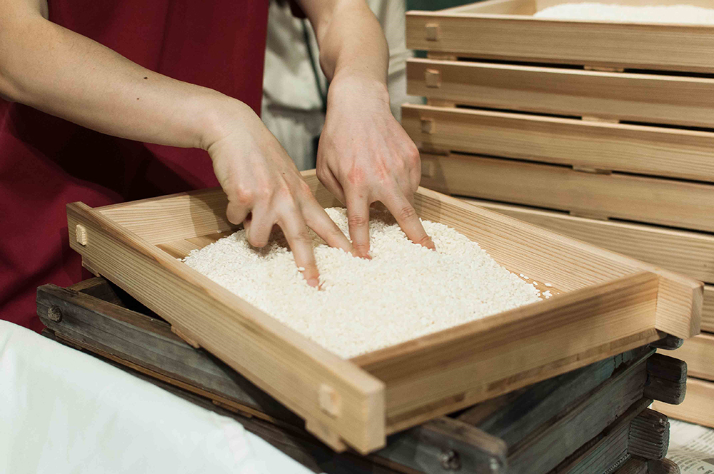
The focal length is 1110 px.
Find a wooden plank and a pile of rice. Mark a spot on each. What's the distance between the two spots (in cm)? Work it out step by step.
Wooden plank: at (236, 330), depth: about 83.2 cm
Pile of rice: at (369, 285), depth: about 93.0 cm
Difference across the image: about 10.5 cm
Depth difference = 93.0 - 83.2 = 9.8 cm
Straight-line distance = sqrt(difference across the image^2 + depth difference^2) = sqrt(10.5^2 + 9.8^2) = 14.4 cm
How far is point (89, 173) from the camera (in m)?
1.197
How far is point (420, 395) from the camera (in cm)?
77.8
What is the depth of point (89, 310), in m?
1.016
